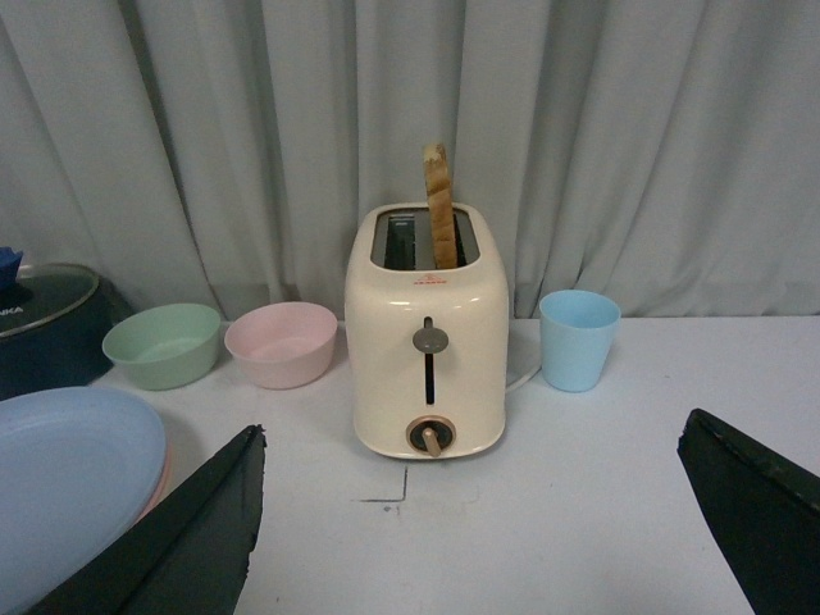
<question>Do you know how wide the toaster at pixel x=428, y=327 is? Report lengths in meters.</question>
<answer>0.123 m</answer>
